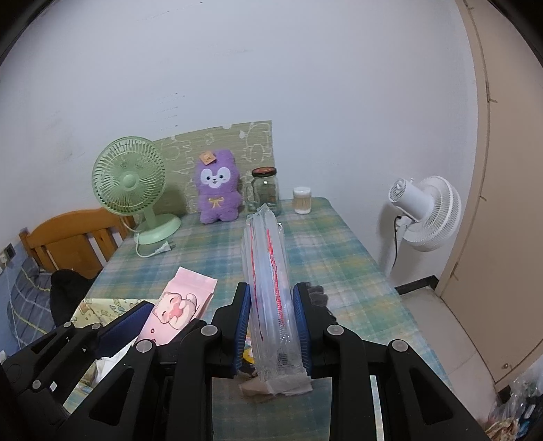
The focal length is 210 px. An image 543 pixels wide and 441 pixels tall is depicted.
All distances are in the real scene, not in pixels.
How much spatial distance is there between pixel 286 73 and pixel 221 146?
0.32 meters

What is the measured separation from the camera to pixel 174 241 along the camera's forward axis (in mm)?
569

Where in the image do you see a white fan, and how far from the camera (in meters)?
(426, 211), 0.596 meters

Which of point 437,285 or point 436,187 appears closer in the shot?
point 436,187

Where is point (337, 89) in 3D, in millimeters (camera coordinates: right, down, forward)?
(215, -439, 590)

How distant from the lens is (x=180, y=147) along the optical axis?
62.6 centimetres

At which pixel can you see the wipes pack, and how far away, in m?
(175, 310), 0.122 m

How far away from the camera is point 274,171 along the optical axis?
59.2 centimetres

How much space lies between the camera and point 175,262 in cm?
48.0

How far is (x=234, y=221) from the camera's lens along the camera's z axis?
2.113 feet

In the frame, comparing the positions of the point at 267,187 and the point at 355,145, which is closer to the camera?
the point at 267,187

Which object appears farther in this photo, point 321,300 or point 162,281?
point 162,281

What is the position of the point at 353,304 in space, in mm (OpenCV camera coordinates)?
(142, 143, 328)

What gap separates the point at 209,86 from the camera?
551mm

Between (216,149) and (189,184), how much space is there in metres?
0.15

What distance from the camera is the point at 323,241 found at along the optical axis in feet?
1.67

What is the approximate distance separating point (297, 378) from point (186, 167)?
2.175 feet

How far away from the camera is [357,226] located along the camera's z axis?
84.0cm

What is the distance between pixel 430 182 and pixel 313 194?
46.0cm
